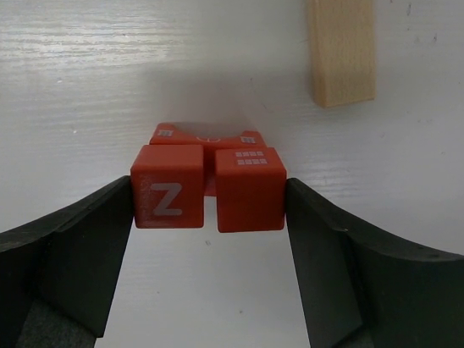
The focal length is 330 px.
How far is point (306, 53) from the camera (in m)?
0.181
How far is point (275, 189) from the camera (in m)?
0.140
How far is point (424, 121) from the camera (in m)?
0.195
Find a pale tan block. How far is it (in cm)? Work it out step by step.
Location: (341, 43)
Endpoints: (309, 46), (375, 42)
Apparent size = √((375 − 309)² + (46 − 42)²) = 66 px
True size ≈ 3.3 cm
Depth = focal length × true size / apparent size = 330 × 3.3 / 66 = 16.5 cm
